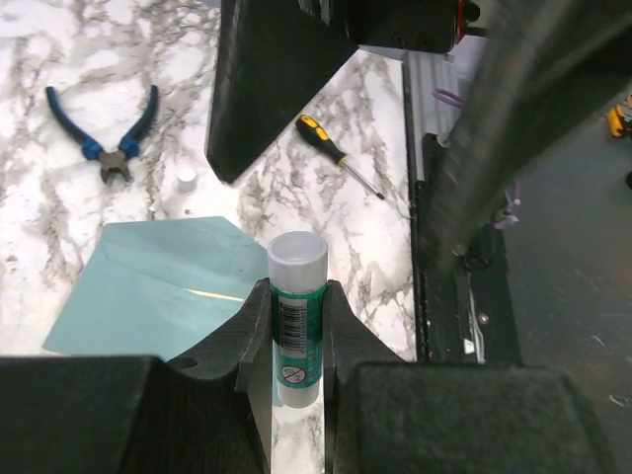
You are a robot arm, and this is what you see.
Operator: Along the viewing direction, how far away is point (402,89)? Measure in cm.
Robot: 63.4
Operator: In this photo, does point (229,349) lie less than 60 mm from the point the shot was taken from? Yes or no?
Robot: no
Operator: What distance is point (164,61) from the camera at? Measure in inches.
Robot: 20.6
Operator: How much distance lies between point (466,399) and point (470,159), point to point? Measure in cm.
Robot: 5.5
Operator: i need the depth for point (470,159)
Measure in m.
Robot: 0.075
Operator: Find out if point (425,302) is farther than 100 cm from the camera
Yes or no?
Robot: no
